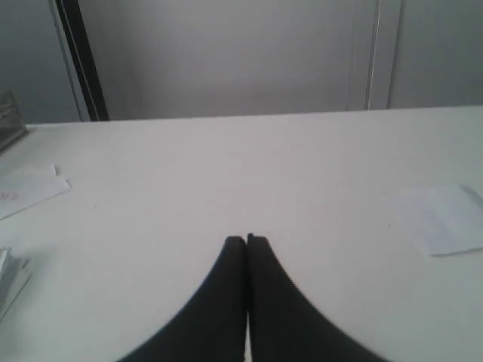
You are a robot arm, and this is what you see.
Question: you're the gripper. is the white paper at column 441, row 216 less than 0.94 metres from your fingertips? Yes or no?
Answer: yes

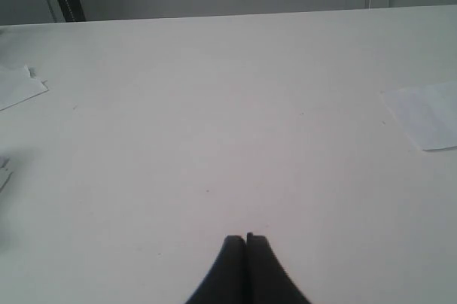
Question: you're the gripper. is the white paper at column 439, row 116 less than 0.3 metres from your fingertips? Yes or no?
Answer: no

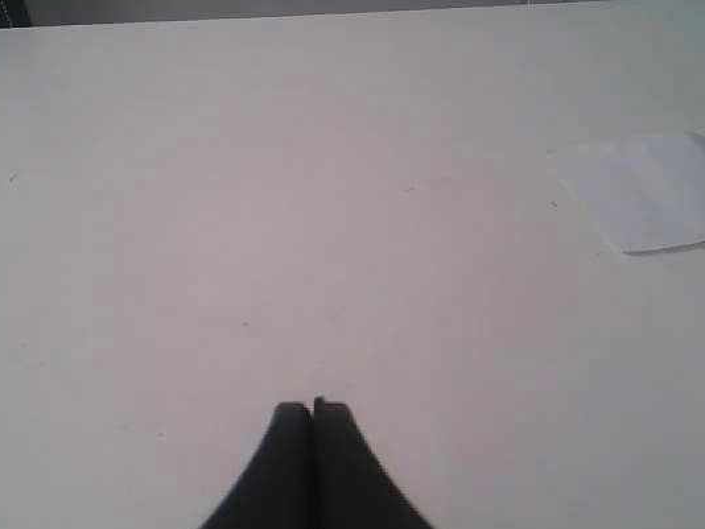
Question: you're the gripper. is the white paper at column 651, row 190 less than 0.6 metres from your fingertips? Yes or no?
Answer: yes

